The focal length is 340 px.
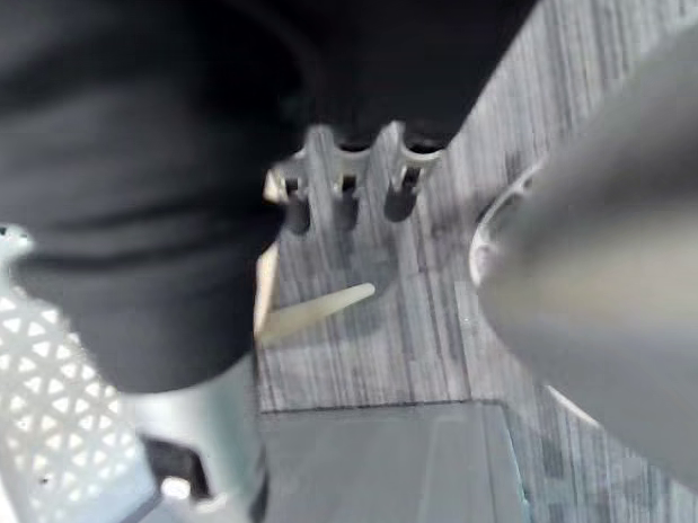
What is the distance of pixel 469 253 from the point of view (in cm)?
59.2

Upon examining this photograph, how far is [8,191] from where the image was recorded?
0.045m

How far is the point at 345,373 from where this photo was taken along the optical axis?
68.9 cm

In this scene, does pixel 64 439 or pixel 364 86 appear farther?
pixel 64 439

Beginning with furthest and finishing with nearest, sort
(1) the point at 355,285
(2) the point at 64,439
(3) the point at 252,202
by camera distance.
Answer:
(1) the point at 355,285, (2) the point at 64,439, (3) the point at 252,202

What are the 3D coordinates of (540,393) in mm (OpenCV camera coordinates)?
(321, 223, 580)

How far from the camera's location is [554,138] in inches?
20.92

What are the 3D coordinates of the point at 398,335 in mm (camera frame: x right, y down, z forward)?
(92, 140, 646)

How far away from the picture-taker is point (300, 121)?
2.49 inches

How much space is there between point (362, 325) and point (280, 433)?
0.898 feet

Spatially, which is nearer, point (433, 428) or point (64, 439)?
point (64, 439)

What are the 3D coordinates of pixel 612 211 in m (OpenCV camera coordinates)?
(0.078, -0.015, 0.105)

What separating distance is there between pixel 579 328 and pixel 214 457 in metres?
0.115

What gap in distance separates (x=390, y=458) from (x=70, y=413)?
1.385ft

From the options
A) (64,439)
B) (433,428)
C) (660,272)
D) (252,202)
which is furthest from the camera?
(433,428)

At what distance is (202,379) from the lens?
0.069 metres

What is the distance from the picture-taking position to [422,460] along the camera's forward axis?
0.490 metres

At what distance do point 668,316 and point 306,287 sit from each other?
2.079 ft

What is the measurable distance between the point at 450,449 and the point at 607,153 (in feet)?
1.646

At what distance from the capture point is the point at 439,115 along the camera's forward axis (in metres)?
0.082

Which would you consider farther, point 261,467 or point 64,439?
point 64,439

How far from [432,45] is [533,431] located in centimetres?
68.9

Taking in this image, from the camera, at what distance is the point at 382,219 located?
63.1 centimetres
